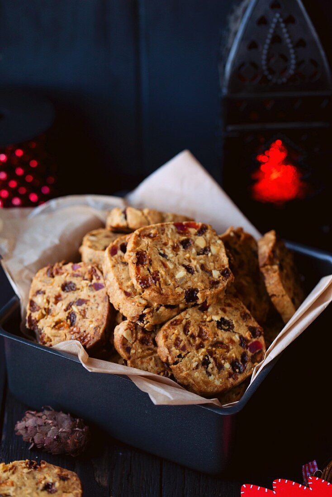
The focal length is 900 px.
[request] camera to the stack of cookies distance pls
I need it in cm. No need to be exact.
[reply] 52 centimetres
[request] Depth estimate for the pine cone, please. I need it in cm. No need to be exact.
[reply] 53 centimetres
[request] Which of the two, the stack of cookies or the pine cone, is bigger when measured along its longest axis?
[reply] the stack of cookies
